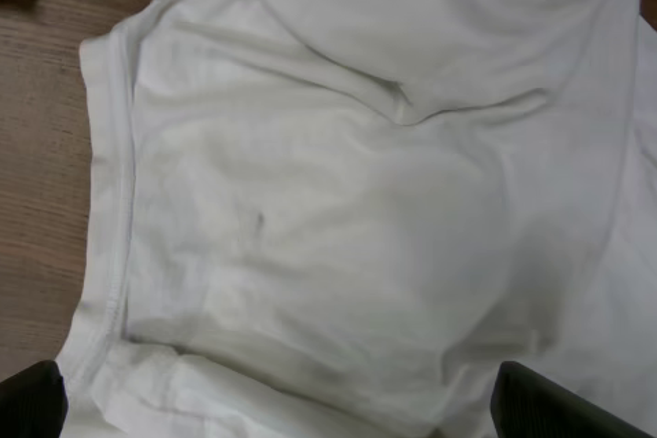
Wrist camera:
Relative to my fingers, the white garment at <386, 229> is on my right.
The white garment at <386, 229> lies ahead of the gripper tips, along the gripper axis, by 145 millimetres.
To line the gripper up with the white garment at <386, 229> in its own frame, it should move 57 millimetres to the right and 35 millimetres down.
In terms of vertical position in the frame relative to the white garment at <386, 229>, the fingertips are further down.
